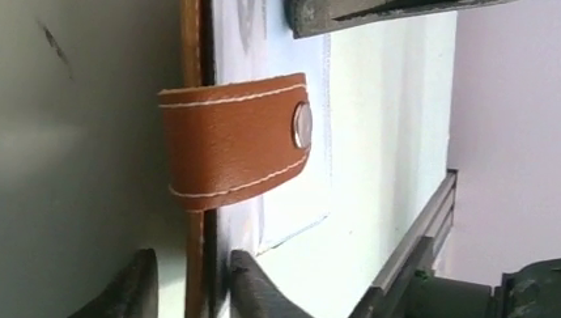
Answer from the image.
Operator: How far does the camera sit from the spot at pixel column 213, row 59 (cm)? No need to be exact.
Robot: 13
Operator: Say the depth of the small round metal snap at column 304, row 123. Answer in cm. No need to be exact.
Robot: 15
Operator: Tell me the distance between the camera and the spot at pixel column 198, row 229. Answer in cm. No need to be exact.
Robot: 13
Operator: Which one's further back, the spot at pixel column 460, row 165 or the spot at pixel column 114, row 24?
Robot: spot at pixel column 460, row 165
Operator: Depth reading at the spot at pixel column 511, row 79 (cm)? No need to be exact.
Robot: 71
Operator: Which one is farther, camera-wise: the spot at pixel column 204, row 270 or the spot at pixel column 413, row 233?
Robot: spot at pixel column 413, row 233
